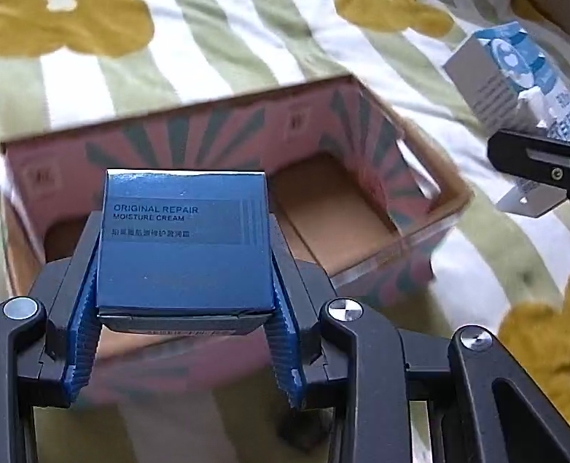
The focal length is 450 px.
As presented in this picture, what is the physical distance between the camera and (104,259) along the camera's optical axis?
8.9cm

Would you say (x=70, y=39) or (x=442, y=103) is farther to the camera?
(x=442, y=103)

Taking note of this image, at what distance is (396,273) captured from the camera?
34.9cm

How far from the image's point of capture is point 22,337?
0.235 ft

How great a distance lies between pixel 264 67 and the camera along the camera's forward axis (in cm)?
53.9

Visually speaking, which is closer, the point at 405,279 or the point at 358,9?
the point at 405,279

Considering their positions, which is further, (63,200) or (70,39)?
(70,39)

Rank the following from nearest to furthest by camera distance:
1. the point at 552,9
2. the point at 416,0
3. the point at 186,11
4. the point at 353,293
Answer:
the point at 353,293 → the point at 186,11 → the point at 416,0 → the point at 552,9

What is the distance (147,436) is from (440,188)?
0.29 metres

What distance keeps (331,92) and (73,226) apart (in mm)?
259

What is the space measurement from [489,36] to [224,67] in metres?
0.40

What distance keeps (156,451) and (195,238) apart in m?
0.26

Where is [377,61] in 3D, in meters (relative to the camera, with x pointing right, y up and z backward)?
(0.144, 0.239, -0.621)

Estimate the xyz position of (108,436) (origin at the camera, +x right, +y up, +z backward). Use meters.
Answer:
(-0.110, -0.150, -0.275)

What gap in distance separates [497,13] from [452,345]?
41.33 inches

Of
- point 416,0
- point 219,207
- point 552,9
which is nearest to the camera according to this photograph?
point 219,207

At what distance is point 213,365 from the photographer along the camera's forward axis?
0.954ft

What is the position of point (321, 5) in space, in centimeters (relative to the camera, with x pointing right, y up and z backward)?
(7.1, 36.4, -67.5)

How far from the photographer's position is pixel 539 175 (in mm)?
169

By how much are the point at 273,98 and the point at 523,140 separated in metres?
0.24

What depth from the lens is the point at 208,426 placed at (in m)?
0.31

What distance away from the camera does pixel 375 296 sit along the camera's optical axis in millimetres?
361

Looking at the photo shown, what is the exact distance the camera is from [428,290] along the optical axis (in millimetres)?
404
